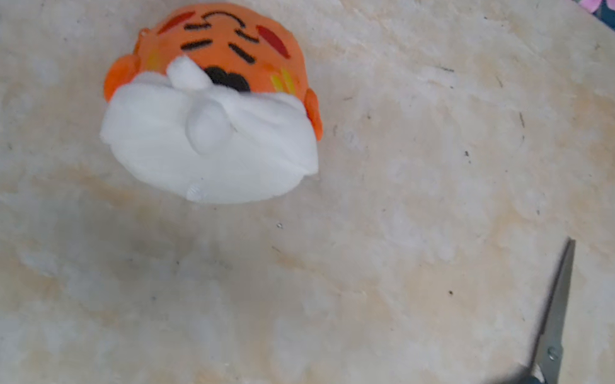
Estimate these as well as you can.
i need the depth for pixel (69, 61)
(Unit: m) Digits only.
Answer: 0.212
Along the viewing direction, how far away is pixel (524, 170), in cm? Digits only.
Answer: 31.4
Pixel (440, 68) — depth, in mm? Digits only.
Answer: 317
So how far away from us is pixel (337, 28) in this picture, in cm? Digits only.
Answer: 29.3
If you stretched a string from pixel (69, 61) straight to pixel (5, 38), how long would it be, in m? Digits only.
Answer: 0.032
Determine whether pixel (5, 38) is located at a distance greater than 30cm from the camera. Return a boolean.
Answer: False
